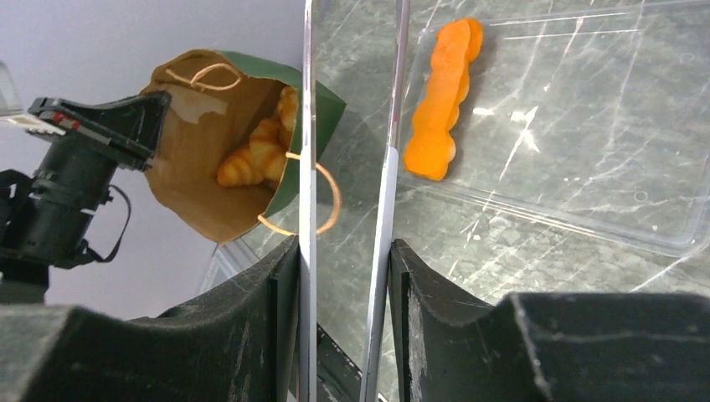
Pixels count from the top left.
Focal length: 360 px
Is the target, the bag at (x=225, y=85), left or right of where the fingers are?
Answer: Left.
